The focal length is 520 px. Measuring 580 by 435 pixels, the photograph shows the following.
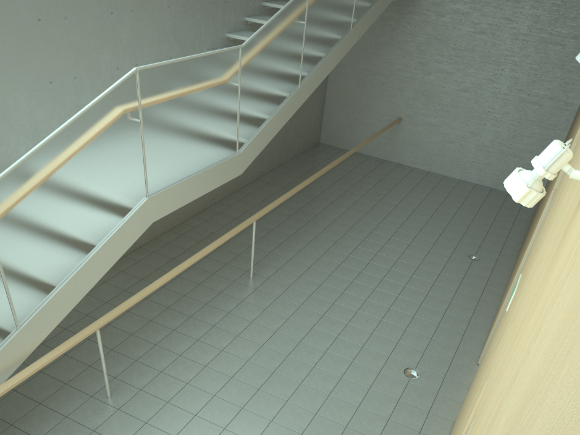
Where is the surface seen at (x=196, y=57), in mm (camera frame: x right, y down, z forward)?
(-812, -1314, 5136)

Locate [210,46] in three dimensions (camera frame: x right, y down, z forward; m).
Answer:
(-1.06, -2.19, 8.01)

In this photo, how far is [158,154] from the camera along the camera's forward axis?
493 cm

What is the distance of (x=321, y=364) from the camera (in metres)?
5.51

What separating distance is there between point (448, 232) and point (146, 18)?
529 centimetres

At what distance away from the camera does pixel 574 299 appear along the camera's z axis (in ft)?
2.90

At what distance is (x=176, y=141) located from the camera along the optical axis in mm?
5137

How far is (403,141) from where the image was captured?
11.6 meters

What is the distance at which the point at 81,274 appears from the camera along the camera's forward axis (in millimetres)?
4301

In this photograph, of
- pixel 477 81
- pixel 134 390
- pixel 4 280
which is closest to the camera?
pixel 4 280

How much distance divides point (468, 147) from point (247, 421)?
8085mm

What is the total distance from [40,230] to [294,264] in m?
4.07

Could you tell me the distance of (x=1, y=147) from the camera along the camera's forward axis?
531cm

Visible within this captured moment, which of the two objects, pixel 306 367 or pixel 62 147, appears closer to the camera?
pixel 62 147

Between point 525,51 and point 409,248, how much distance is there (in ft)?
14.0

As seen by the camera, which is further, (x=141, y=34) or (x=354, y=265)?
(x=354, y=265)

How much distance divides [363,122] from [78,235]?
850 cm

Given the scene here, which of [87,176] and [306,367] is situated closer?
[87,176]

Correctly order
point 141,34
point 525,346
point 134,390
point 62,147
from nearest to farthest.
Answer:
point 525,346, point 62,147, point 134,390, point 141,34

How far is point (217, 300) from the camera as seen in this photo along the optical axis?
6.45 m

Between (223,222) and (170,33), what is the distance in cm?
254

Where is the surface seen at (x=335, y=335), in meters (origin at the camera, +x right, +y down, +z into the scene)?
(0.54, 1.33, 6.03)

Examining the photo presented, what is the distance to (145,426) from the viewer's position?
14.6 feet
